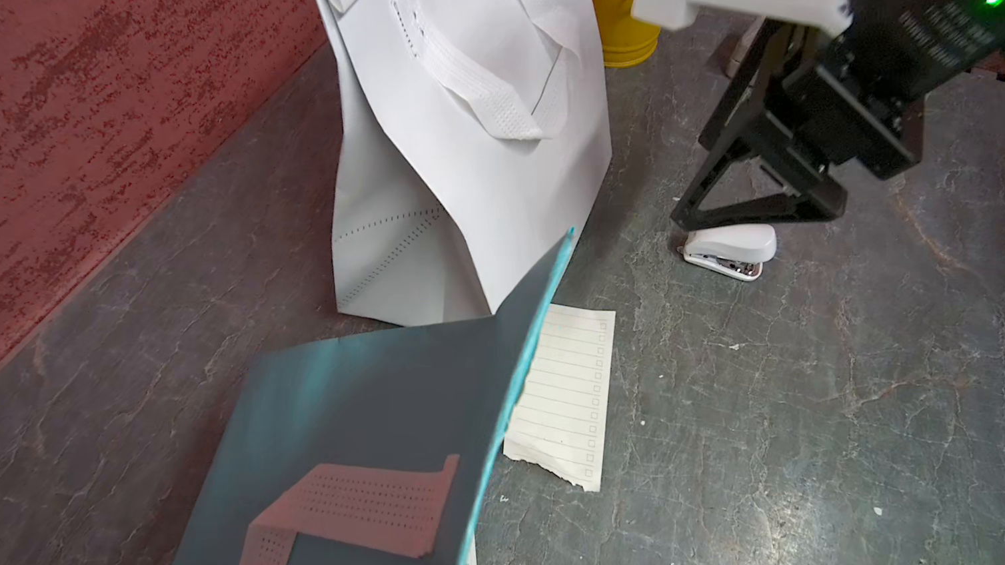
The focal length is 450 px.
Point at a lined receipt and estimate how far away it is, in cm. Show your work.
Position in the image: (560, 412)
Opposite edges: (551, 471), (567, 306)
Apparent span = sqrt((567 - 551)**2 + (471 - 306)**2) = 166 px
Real span ~ 12.5 cm
Depth = focal length * real span / apparent span = 450 * 12.5 / 166 = 33.9 cm
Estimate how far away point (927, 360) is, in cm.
32.7
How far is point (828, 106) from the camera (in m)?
0.196
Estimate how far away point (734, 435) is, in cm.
31.7
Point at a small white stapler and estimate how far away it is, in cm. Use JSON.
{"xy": [734, 250], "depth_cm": 34.8}
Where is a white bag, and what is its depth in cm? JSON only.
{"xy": [462, 31], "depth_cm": 24.8}
